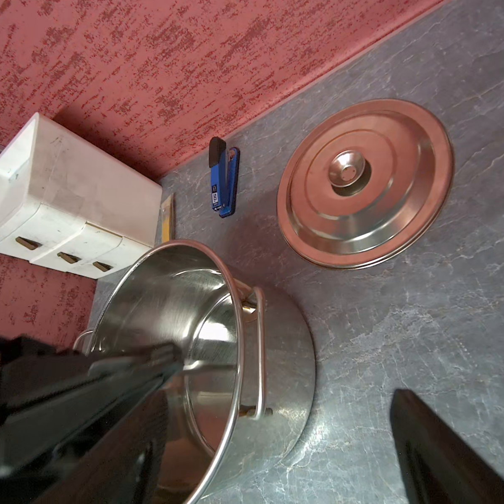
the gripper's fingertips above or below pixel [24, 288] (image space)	Below.
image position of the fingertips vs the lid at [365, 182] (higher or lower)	Lower.
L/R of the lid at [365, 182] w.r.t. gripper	Right.
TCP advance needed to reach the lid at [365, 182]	33 cm.
